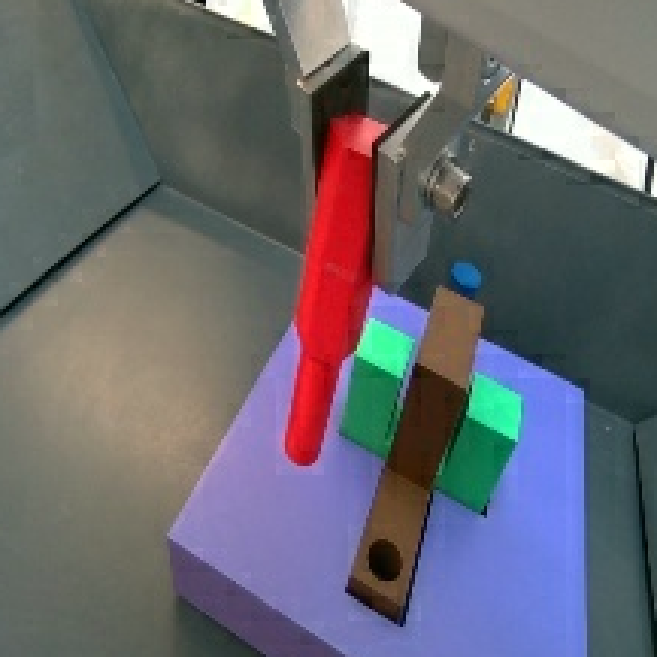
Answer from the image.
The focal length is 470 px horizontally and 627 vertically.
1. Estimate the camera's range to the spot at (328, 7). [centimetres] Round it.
12 cm.
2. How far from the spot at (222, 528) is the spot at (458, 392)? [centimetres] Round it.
14 cm.
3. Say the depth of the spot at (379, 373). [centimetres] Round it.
28 cm.
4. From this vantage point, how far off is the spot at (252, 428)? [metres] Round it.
0.31 m.
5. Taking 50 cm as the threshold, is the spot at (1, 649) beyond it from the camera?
No.
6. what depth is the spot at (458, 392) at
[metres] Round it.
0.25 m.
